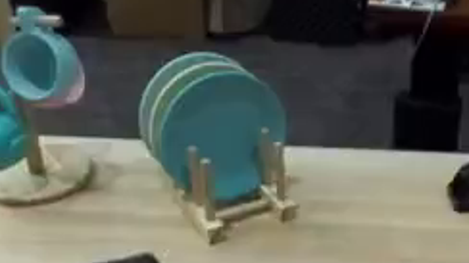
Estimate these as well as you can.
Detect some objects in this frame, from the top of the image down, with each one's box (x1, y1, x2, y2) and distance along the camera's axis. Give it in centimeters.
1. small toy mug: [2, 6, 83, 102]; 58.1 cm
2. teal plate: [158, 71, 286, 202]; 59.1 cm

